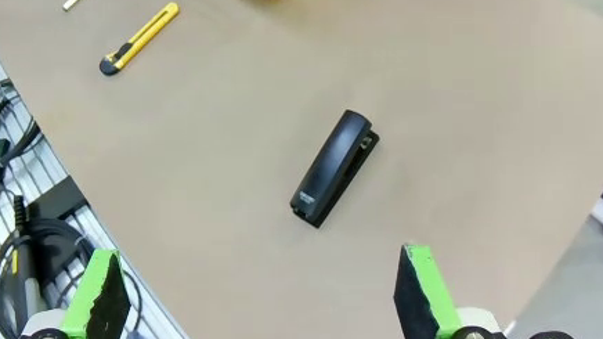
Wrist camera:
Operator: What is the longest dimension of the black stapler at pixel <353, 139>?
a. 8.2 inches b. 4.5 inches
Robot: b. 4.5 inches
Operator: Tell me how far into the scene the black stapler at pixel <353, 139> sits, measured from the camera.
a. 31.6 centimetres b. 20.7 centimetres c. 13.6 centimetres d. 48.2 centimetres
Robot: d. 48.2 centimetres
